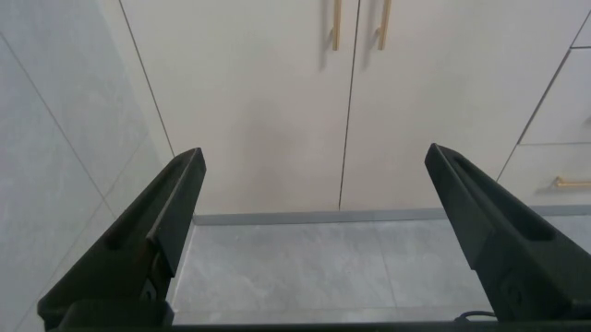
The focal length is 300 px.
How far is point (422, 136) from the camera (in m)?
0.636
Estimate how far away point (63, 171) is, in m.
0.395
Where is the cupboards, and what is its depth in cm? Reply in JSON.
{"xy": [268, 101], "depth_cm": 57.7}
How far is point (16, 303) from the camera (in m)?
0.328
